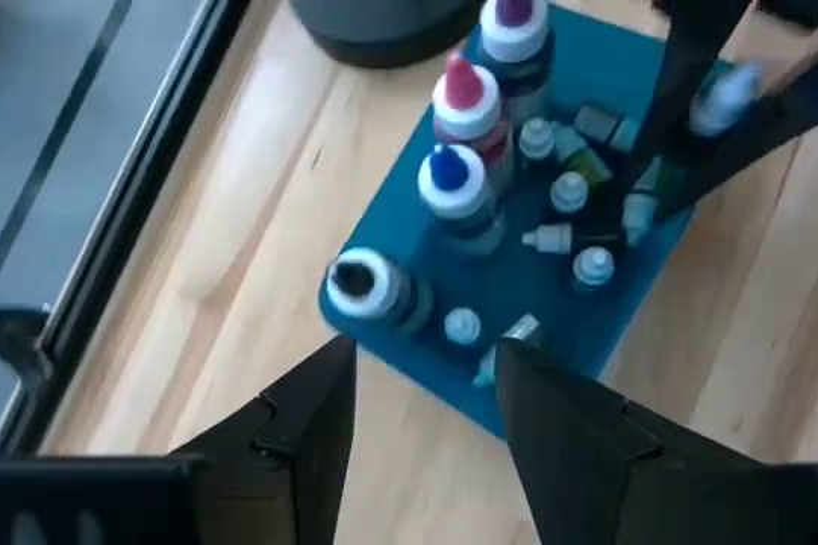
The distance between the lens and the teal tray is 27 cm.
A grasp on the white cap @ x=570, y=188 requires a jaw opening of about 2 cm.
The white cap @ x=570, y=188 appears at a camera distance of 24 cm.
